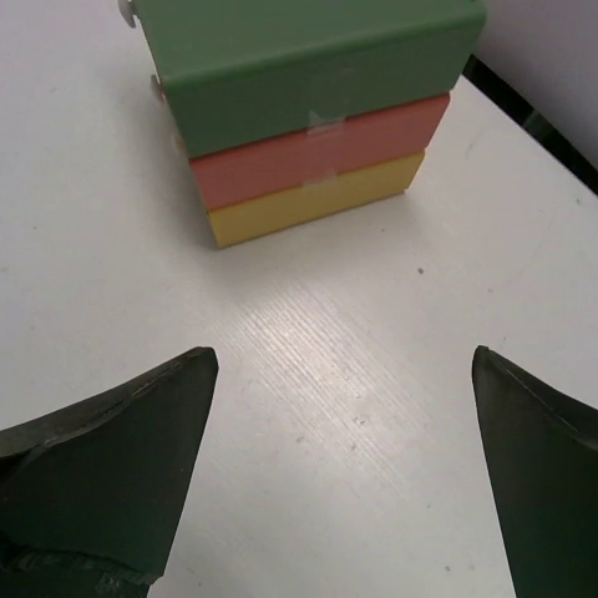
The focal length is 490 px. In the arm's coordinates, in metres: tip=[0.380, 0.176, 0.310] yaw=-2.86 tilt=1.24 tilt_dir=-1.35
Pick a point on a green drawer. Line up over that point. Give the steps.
Green drawer: pixel (252, 69)
Going straight down, the gripper lands at: (301, 438)
Gap right in the image ≈ -0.045 m
Gap up in the image ≈ 0.180 m
Image right, in the arm's axes = (cos(yaw), sin(yaw)) = (cos(-2.86), sin(-2.86)) = (-0.961, -0.278)
Image up, in the arm's axes = (-sin(yaw), cos(yaw)) = (0.278, -0.961)
Move = gap right · image right + gap up · image up = -0.045 · (-0.961, -0.278) + 0.180 · (0.278, -0.961) = (0.093, -0.160) m
New position = tip + move = (0.380, 0.176) + (0.093, -0.160) = (0.473, 0.016) m
Distance to move = √(0.093² + (-0.160)²) = 0.185 m
Lined up to begin with (within 0.02 m)? 0.185 ≥ 0.02, so no
